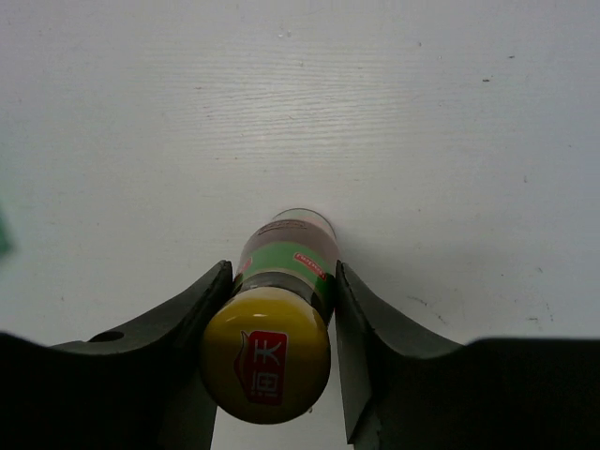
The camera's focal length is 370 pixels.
**Need depth of pixel (218, 64) from the camera. I need it in inches. Number only.**
10.4

**I need the actual distance from pixel (516, 298) to pixel (218, 64), not the on-screen one. I need it in inches. Number only.**
10.8

**Compared with pixel (161, 322), is pixel (485, 39) closer to the camera? True or false?**
false

**How far away from the viewer does pixel (89, 282) sit? I need it in inches. Number only.**
11.6

**Tell me the distance from the viewpoint to pixel (277, 357). I need it in inches. Number only.**
3.6

**Tell me the distance from the viewpoint to pixel (516, 298). I need it in inches. Number only.**
10.5

